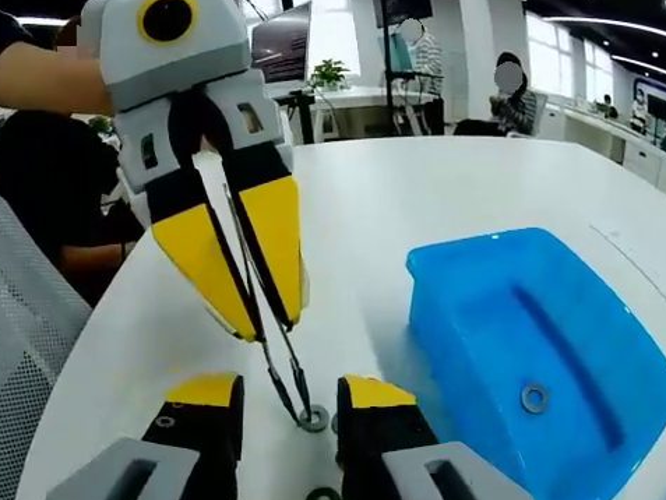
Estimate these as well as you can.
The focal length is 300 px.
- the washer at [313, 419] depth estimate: 134 millimeters
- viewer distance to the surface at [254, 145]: 107 millimeters
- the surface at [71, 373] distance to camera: 138 millimeters
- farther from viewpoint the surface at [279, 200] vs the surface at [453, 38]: The surface at [453, 38]
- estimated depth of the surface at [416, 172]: 431 millimeters
